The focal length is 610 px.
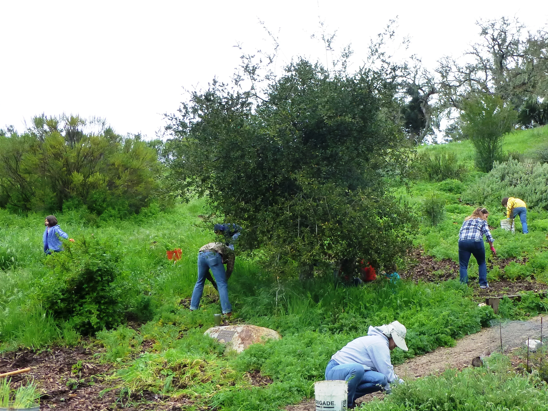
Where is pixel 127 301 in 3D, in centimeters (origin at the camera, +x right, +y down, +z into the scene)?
(-243, 161, 1069)

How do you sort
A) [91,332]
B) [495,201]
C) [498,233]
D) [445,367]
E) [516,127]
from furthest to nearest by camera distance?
[516,127] → [495,201] → [498,233] → [91,332] → [445,367]

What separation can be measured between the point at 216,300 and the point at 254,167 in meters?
2.83

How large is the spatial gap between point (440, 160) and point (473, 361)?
62.0 ft

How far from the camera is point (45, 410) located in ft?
22.4

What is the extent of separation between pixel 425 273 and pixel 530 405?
28.4ft

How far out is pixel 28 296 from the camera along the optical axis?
10.5m

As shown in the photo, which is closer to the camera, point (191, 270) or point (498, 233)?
point (191, 270)

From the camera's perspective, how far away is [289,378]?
7610mm

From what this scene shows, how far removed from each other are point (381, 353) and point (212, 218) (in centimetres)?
788

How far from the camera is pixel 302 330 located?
947cm

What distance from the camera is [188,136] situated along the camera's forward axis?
12.0 m

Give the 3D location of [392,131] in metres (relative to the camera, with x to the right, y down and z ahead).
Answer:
(2.27, -1.42, 11.56)

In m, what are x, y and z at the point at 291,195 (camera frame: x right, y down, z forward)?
(0.34, -0.19, 11.39)

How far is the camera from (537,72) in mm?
43877

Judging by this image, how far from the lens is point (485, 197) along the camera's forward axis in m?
20.8

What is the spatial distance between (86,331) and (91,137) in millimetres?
13557

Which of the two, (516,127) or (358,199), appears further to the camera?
(516,127)

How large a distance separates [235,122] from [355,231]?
2.91 m

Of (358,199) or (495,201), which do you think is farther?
(495,201)

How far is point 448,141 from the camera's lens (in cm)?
4481

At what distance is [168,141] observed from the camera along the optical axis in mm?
12618

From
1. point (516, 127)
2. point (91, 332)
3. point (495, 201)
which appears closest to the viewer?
point (91, 332)
